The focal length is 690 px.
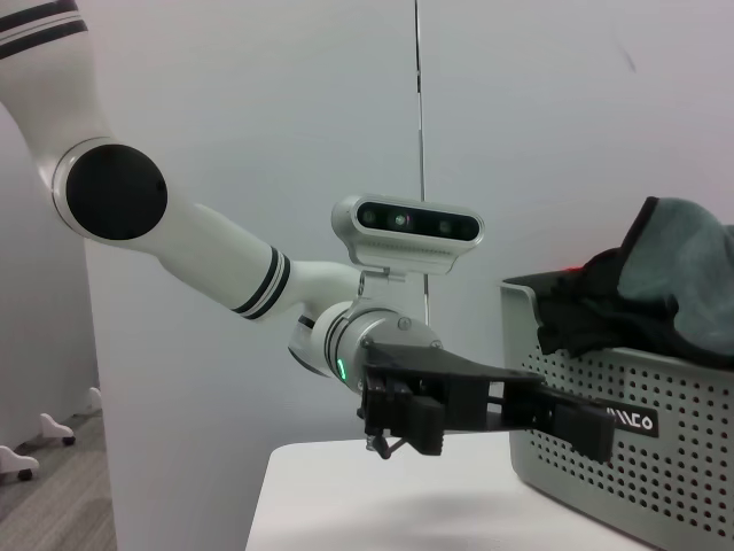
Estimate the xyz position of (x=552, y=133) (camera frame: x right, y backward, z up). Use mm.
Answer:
(207, -812, 167)

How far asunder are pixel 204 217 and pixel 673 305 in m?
0.340

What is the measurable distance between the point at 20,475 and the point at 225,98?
7.334 ft

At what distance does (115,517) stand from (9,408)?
2.107 meters

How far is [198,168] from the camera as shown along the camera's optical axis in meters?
0.805

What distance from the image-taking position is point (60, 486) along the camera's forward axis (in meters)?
2.425

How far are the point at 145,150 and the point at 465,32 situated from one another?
388 millimetres

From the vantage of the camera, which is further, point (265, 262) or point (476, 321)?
point (476, 321)

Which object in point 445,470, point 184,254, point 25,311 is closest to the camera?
point 184,254

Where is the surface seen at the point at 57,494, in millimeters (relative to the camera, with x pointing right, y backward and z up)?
(-1067, -2365, -731)

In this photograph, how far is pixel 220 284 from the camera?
491 mm

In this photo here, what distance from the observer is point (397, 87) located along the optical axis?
795 millimetres

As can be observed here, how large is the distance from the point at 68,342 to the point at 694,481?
113.52 inches

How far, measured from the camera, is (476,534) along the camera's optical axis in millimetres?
574

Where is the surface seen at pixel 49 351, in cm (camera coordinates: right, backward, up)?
(-131.9, -285.0, -30.3)

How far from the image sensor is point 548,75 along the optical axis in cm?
80.3

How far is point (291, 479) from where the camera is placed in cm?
69.2

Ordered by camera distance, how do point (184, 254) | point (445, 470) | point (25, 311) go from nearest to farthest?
point (184, 254) < point (445, 470) < point (25, 311)

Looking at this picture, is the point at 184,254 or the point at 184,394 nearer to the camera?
the point at 184,254

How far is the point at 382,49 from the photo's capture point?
787 mm

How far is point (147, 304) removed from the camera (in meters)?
0.817

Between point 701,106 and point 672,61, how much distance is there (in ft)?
0.205
